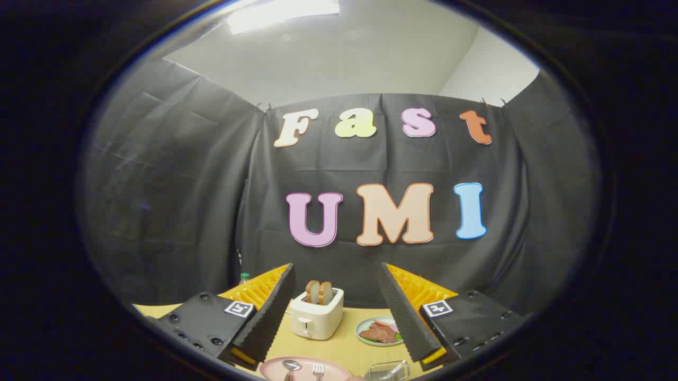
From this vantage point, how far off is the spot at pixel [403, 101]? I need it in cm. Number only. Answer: 87
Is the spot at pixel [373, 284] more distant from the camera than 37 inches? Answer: No.
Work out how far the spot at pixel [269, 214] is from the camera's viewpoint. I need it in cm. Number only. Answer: 87
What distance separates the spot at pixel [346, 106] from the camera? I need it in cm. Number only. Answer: 95
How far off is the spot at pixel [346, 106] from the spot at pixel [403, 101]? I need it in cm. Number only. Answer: 36
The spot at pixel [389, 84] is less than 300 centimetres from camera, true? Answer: Yes.
